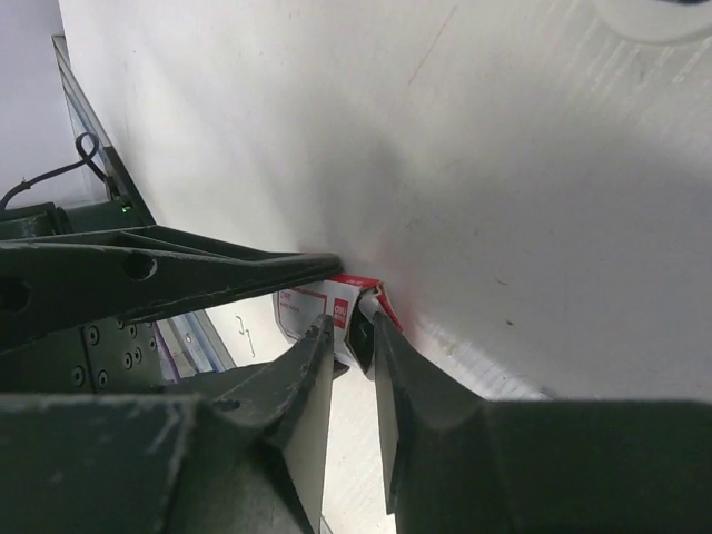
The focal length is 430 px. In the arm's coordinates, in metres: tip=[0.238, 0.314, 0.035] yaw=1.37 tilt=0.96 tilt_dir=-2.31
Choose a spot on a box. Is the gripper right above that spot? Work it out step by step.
Box: pixel (347, 297)
Spot straight below the gripper: (364, 316)
Error right in the image ≈ -0.008 m
Error up in the image ≈ 0.004 m
Image right, in the arm's axes = (cos(yaw), sin(yaw)) = (cos(1.37), sin(1.37)) = (0.199, 0.980)
Image up, in the arm's axes = (-sin(yaw), cos(yaw)) = (-0.980, 0.199)
Move = error right · image right + error up · image up = -0.008 · (0.199, 0.980) + 0.004 · (-0.980, 0.199) = (-0.006, -0.007) m
Goal = tip + move = (0.238, 0.314) + (-0.006, -0.007) = (0.232, 0.307) m
Length of the move = √((-0.006)² + (-0.007)²) = 0.009 m
Lined up (within 0.02 m)? 0.009 < 0.02, so yes
